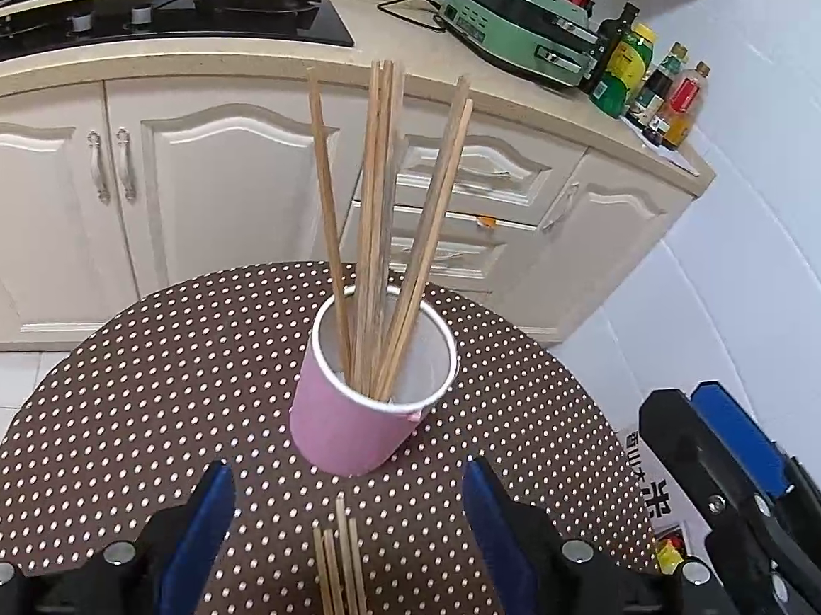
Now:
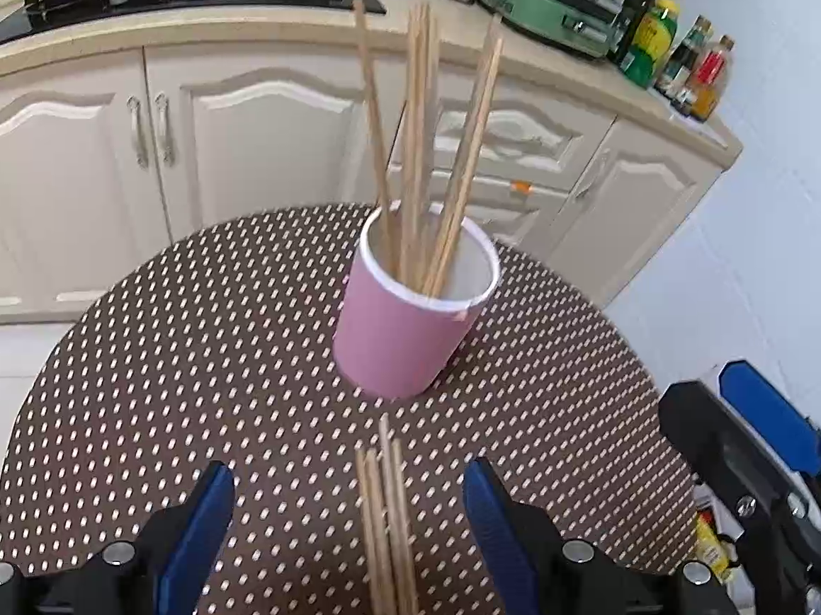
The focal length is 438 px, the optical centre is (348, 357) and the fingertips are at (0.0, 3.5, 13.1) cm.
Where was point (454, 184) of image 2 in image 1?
[414, 261]
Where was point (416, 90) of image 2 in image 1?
[375, 157]
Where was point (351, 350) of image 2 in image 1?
[306, 437]
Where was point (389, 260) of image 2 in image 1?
[342, 357]
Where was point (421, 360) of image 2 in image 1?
[375, 448]
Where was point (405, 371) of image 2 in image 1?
[360, 457]
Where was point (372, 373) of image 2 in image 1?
[327, 458]
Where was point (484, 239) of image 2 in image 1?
[441, 320]
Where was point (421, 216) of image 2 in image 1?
[378, 298]
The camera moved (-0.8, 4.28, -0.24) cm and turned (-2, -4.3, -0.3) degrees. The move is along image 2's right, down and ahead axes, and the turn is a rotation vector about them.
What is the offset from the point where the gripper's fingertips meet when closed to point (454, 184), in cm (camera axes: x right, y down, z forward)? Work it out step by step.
In image 1: (414, 261)
Lens distortion: too large to triangulate
Depth by eye ≈ 23.4 cm
Right of the camera ≈ 6.1 cm
Down from the camera ≈ -10.0 cm
Offset = (right, down, depth) - fingertips = (6.1, -10.0, 23.4) - (0.0, 3.5, 13.1) = (6.1, -13.5, 10.3) cm
Would the fingertips close on that exact spot? no
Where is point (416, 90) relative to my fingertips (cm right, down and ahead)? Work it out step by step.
In image 1: (375, 157)
Lens distortion: too large to triangulate
Depth by eye ≈ 21.1 cm
Right of the camera ≈ 3.8 cm
Down from the camera ≈ -14.9 cm
Offset = (right, down, depth) - fingertips = (3.8, -14.9, 21.1) - (0.0, 3.5, 13.1) = (3.8, -18.4, 8.0) cm
Would the fingertips close on that exact spot? no
